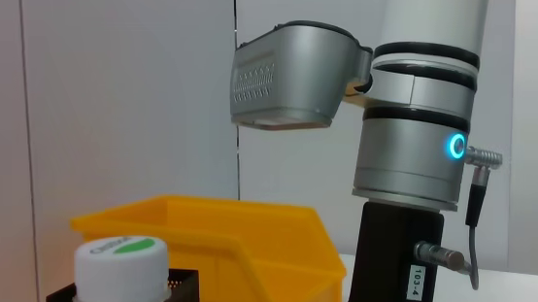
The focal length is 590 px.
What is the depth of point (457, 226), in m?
0.824
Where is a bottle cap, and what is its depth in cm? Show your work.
Location: (119, 270)
Endpoints: (75, 270), (167, 270)
Span in pixels = 167 - 75 = 92 px
Actual span ≈ 3.2 cm
Distance = focal length × actual span / span in pixels = 590 × 3.2 / 92 = 20.5 cm
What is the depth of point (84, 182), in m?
0.632
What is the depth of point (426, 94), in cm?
32.8
